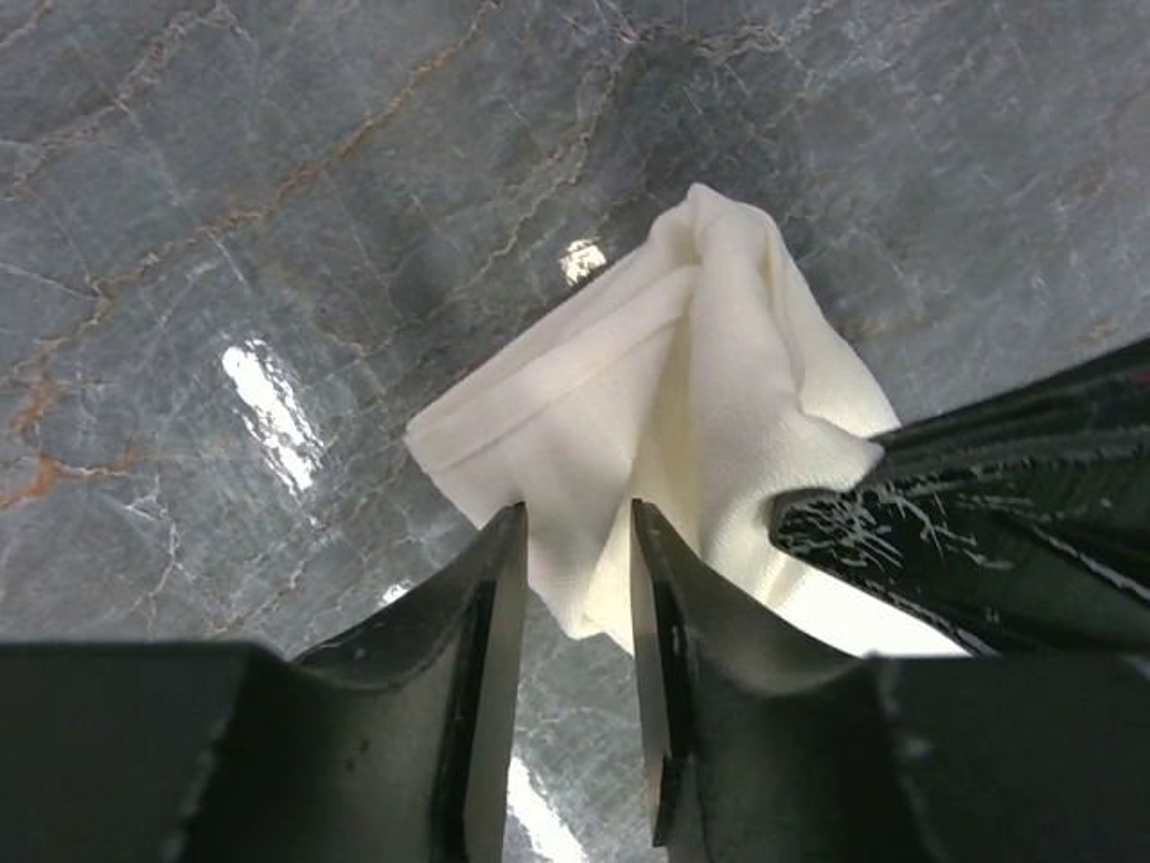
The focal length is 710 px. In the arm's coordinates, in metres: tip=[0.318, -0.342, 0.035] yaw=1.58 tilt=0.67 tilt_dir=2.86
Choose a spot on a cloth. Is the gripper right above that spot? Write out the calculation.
Cloth: pixel (692, 385)
Where the gripper would land: (577, 522)
Offset right in the image ≈ 0.016 m
Offset up in the image ≈ 0.032 m
Image right, in the arm's axes = (cos(yaw), sin(yaw)) = (cos(1.58), sin(1.58)) = (-0.009, 1.000)
Image up, in the arm's axes = (-sin(yaw), cos(yaw)) = (-1.000, -0.009)
Move = offset right × image right + offset up × image up = 0.016 × (-0.009, 1.000) + 0.032 × (-1.000, -0.009) = (-0.032, 0.016) m
Goal = tip + move = (0.318, -0.342) + (-0.032, 0.016) = (0.286, -0.326) m
Distance to move = √((-0.032)² + 0.016²) = 0.036 m
Lined up (within 0.02 m)? 0.036 ≥ 0.02, so no
